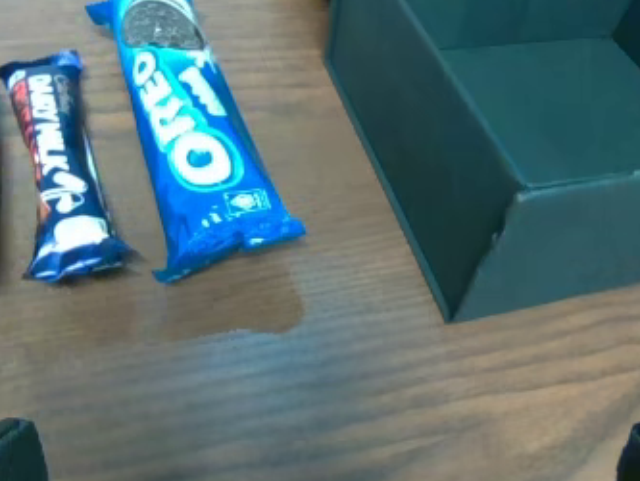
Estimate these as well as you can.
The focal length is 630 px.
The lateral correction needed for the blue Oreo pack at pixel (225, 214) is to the left.
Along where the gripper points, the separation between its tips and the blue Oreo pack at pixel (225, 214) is 15 cm.
